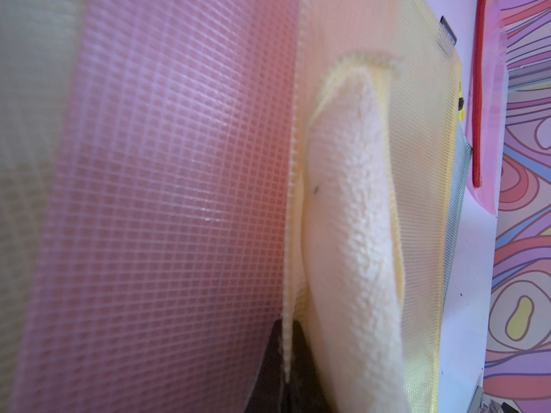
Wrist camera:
Q: What distance is the document bag at pixel [421, 179] from the camera at? Measure in cm.
A: The camera is 18.0 centimeters from the document bag at pixel [421, 179].
Q: What distance is pixel [427, 200] from the camera at? Measure in cm.
A: The camera is 19.1 centimeters from pixel [427, 200].
Q: What distance is pixel [309, 354] from the camera at? Measure in cm.
A: The camera is 7.5 centimeters from pixel [309, 354].
Q: What distance is pixel [256, 96] from the camera at? Measure in cm.
A: The camera is 7.7 centimeters from pixel [256, 96].
Q: What distance is pixel [450, 391] from the camera at? Measure in cm.
A: The camera is 30.9 centimeters from pixel [450, 391].
Q: What distance is pixel [261, 331] from the camera at? Measure in cm.
A: The camera is 9.7 centimeters from pixel [261, 331].
